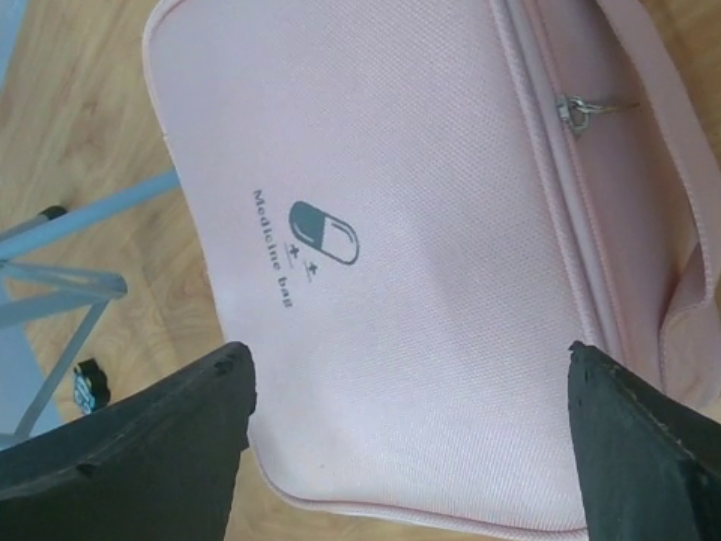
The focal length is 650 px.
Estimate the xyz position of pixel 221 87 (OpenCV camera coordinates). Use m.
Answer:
(-0.058, -0.078, 0.286)

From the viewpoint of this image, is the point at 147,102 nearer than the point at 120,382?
Yes

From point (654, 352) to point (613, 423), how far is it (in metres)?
0.10

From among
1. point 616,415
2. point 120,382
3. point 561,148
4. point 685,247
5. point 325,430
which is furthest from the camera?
point 120,382

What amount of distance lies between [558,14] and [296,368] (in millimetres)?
183

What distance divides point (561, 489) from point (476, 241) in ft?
0.28

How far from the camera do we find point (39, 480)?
0.08 m

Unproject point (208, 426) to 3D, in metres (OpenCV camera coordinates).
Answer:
(-0.028, 0.029, 0.122)

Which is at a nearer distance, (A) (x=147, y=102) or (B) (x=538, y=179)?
(B) (x=538, y=179)

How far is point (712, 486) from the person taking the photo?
2.52 inches

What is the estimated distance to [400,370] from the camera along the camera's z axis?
0.24 metres

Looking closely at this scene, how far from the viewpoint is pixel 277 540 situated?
0.56m

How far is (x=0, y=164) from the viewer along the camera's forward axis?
0.83 metres

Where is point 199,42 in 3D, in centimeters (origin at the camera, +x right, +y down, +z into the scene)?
(-7.0, -10.0, 29.2)

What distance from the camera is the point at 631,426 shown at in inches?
3.59

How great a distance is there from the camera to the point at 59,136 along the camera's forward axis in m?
0.68

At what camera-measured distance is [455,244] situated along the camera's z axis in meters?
0.21

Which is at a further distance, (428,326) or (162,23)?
(162,23)

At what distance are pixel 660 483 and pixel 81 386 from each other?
2.583 feet

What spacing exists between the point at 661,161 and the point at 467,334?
8.5 centimetres

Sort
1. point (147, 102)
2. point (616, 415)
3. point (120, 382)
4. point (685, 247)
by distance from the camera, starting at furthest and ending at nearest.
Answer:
point (120, 382)
point (147, 102)
point (685, 247)
point (616, 415)

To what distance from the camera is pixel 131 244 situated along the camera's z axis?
2.058ft

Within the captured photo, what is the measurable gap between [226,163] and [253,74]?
0.05m
